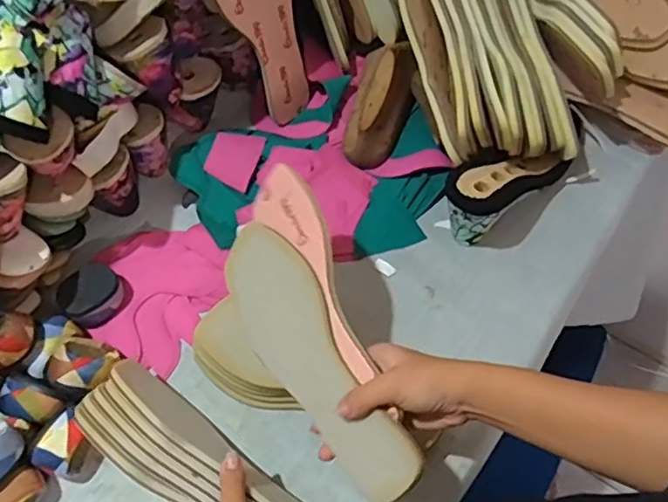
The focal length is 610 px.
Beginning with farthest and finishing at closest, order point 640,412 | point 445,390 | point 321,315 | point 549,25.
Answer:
point 549,25, point 321,315, point 445,390, point 640,412

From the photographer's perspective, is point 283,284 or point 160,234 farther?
point 160,234

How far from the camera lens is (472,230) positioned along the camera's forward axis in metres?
0.621

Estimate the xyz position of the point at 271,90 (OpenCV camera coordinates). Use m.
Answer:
(-0.071, -0.182, 0.698)

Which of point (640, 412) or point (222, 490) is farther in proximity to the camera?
point (222, 490)

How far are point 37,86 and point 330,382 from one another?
33.4cm

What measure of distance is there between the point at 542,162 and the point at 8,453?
1.964 ft

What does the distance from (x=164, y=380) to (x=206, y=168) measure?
0.238 meters

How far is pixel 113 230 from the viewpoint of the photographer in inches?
28.19

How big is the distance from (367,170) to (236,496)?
1.286 feet

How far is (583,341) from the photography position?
4.051 ft

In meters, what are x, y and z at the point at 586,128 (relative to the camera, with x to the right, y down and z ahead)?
(0.294, -0.142, 0.711)

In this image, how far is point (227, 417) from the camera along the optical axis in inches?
22.62

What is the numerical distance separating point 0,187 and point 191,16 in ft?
0.904

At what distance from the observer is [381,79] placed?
677 mm

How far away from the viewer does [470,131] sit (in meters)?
0.585

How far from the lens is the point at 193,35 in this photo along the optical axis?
0.674 m

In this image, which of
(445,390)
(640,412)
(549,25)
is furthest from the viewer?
(549,25)

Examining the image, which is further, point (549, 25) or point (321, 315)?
point (549, 25)

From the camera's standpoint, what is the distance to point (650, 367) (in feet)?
4.392

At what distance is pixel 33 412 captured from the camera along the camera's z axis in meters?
0.549

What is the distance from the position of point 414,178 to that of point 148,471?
407mm

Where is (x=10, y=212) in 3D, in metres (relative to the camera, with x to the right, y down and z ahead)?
(-0.287, -0.034, 0.541)
